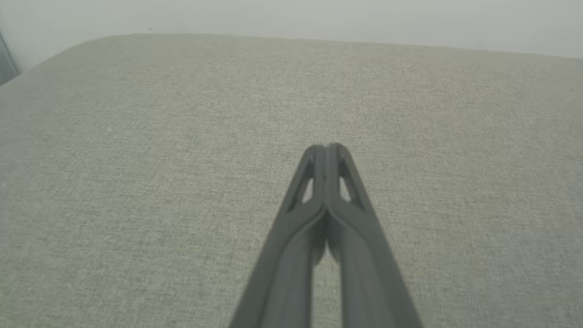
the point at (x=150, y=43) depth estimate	48.7 cm.
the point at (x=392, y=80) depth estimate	36.1 cm.
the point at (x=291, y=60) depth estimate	41.6 cm.
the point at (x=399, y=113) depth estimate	31.0 cm.
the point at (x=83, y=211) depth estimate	25.1 cm.
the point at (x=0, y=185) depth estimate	27.9 cm.
